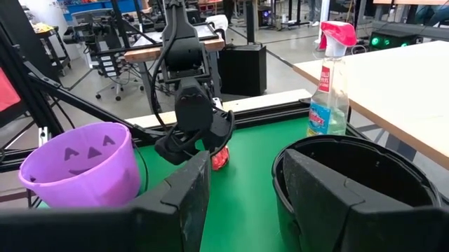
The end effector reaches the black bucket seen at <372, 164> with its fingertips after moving 0.20 metres right, 0.11 metres down and 0.19 metres forward.
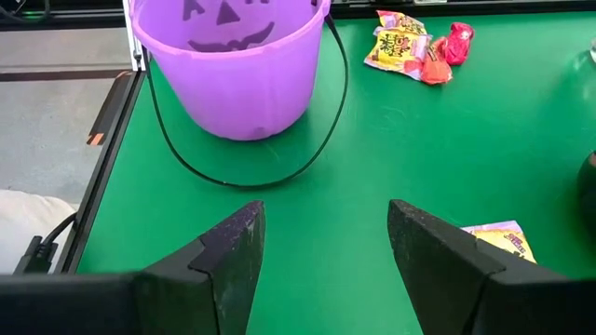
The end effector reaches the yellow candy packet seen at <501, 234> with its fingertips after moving 0.18 metres right, 0.10 metres down and 0.14 metres forward.
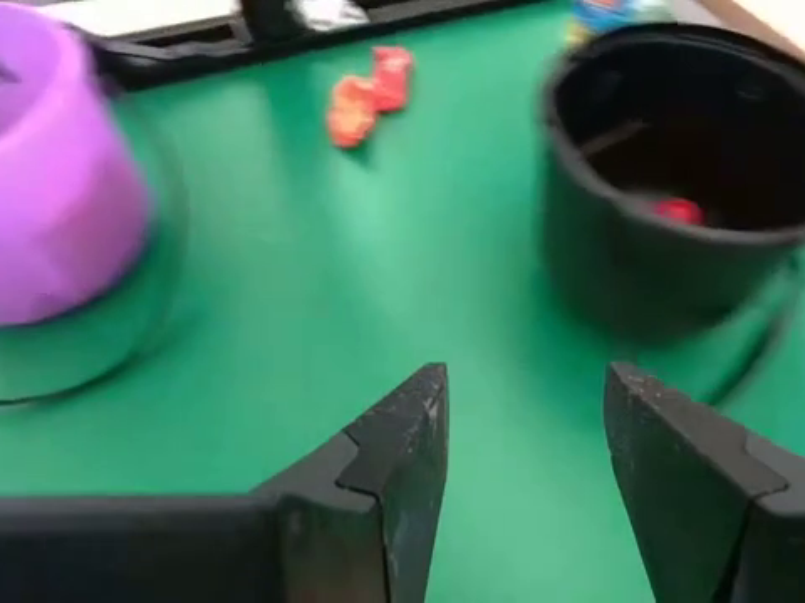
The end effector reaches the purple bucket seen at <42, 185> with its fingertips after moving 0.24 metres left, 0.01 metres up and 0.19 metres forward.
